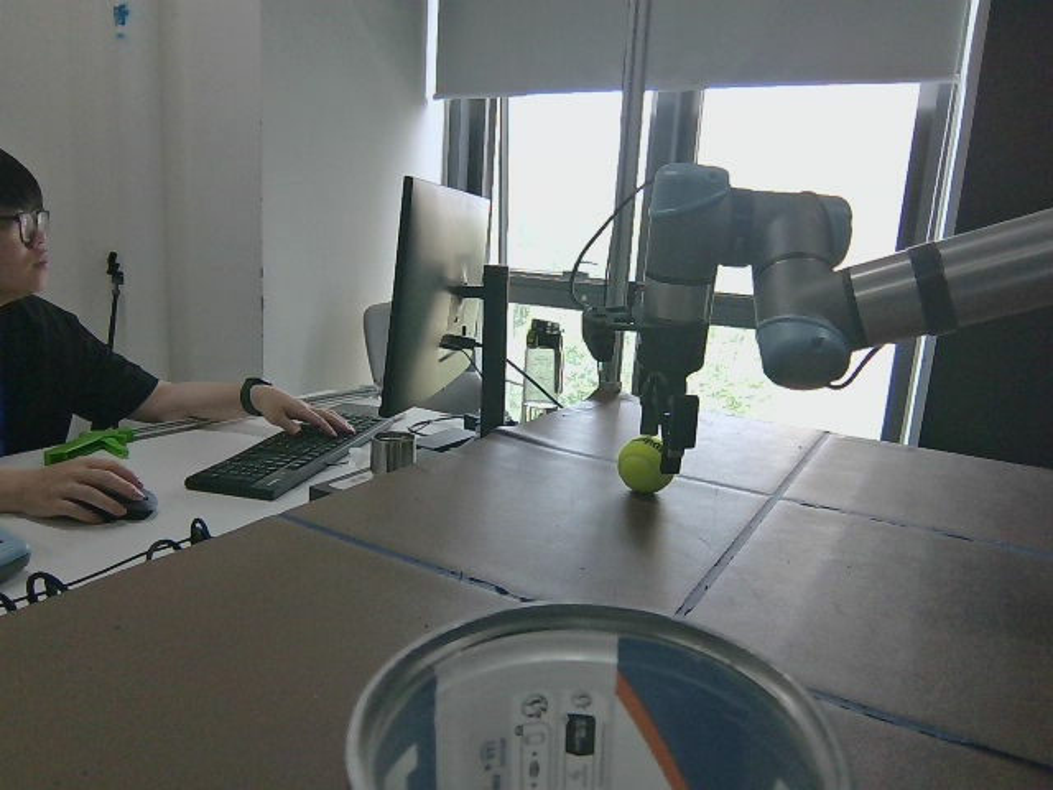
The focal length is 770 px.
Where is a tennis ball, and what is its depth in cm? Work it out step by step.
Position in the image: (642, 453)
Edges: (633, 440), (652, 492)
Apparent size = sqrt((652 - 633)^2 + (492 - 440)^2) = 55 px
Real size ≈ 6.3 cm
Distance = focal length * real size / apparent size = 770 * 6.3 / 55 = 88.2 cm
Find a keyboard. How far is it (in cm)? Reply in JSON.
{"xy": [280, 461], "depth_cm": 118.9}
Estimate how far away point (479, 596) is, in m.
0.613
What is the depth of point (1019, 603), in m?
0.658
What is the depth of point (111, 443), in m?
1.237
